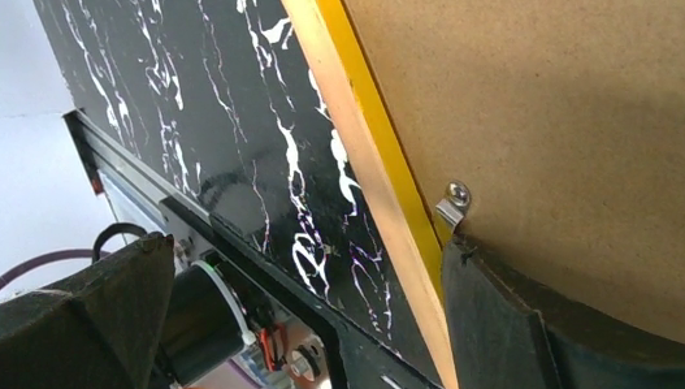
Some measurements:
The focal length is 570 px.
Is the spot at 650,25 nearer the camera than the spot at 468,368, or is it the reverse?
The spot at 650,25
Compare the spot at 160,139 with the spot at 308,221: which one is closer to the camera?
The spot at 308,221
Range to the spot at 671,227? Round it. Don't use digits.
Ten centimetres
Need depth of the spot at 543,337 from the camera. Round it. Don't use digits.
Eight centimetres
